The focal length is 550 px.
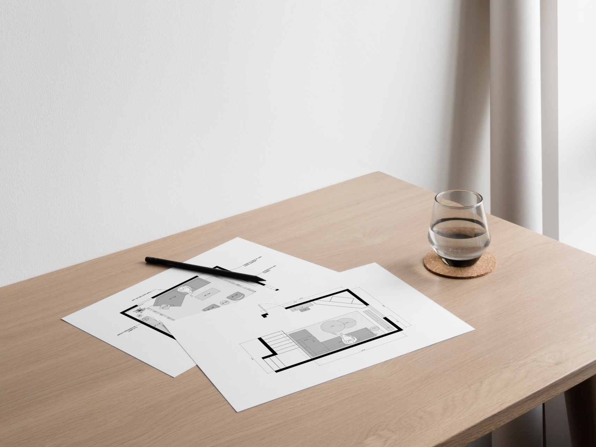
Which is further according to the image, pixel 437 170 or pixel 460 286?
pixel 437 170

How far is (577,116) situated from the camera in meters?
1.39

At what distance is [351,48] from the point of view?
1.16m

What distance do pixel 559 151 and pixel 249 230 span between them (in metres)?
0.84

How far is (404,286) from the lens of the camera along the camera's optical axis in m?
0.82

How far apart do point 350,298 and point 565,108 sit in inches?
35.3

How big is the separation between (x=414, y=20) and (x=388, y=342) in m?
0.81

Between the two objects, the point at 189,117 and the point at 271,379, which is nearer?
the point at 271,379

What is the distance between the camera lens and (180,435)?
1.92ft

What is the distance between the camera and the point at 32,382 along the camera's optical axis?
2.26 feet

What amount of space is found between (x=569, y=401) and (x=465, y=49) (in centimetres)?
81

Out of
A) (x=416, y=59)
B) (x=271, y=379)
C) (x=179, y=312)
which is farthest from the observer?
(x=416, y=59)

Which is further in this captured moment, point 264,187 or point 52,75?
point 264,187

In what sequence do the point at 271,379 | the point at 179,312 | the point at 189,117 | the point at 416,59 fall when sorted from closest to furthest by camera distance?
the point at 271,379 < the point at 179,312 < the point at 189,117 < the point at 416,59

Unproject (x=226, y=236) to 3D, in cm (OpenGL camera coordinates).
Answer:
(-13, -2, -103)

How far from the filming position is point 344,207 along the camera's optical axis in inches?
44.1

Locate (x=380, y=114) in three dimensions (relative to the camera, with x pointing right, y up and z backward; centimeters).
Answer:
(19, 25, -125)

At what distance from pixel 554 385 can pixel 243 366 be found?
35 centimetres

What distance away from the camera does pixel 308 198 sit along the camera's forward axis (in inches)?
46.6

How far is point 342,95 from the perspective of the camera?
118 centimetres

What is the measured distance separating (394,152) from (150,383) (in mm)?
842

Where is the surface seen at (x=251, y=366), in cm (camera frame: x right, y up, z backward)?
(-6, -17, -67)

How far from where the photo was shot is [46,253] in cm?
94
